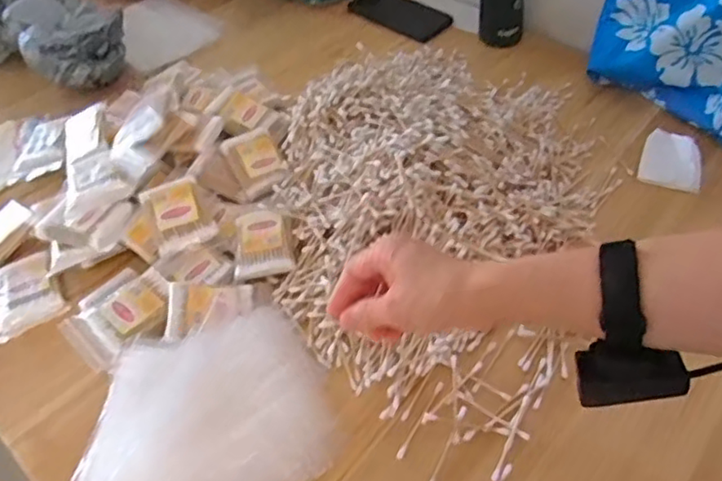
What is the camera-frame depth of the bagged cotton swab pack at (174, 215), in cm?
62.0
